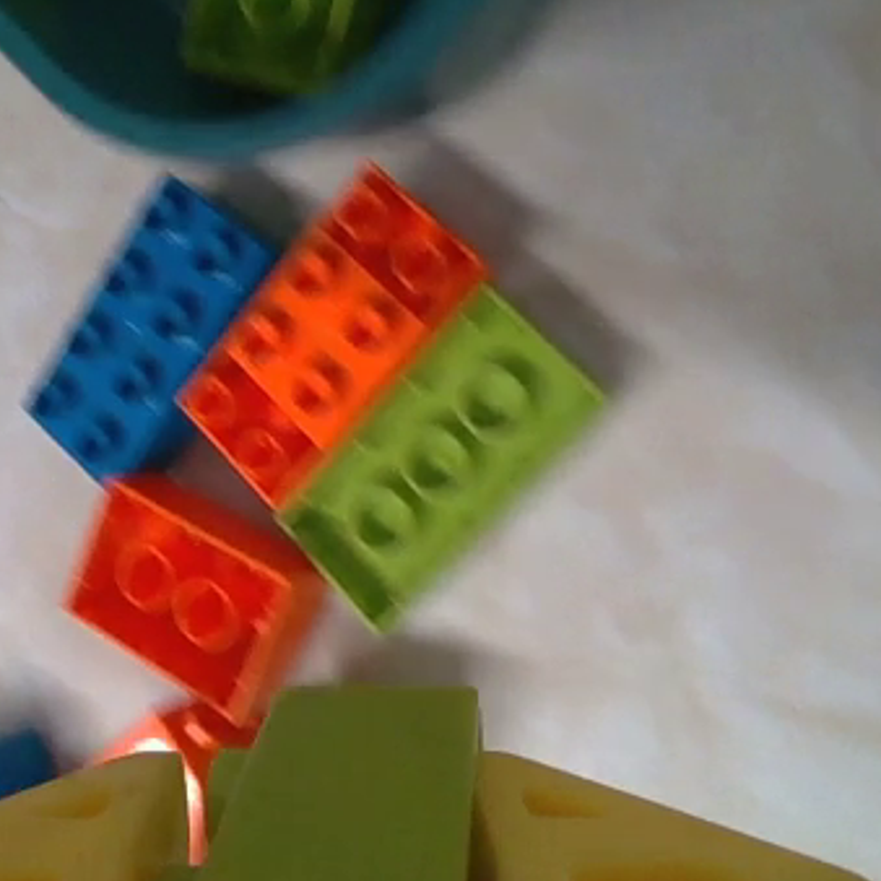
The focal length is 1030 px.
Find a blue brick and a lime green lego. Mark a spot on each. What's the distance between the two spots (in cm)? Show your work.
Blue brick: pixel (152, 328), depth ~ 21.4 cm
Lime green lego: pixel (333, 874), depth ~ 7.2 cm
Offset across the image ~ 6.2 cm
Depth offset = 21.4 - 7.2 = 14.2 cm
Straight-line distance = sqrt(offset across the image**2 + depth offset**2) = sqrt(6.2**2 + 14.2**2) = 15.5 cm
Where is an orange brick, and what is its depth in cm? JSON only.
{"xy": [333, 333], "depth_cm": 19.7}
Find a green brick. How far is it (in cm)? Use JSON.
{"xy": [448, 458], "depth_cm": 19.7}
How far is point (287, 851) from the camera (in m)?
0.074
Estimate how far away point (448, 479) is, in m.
0.197
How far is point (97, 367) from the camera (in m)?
0.223
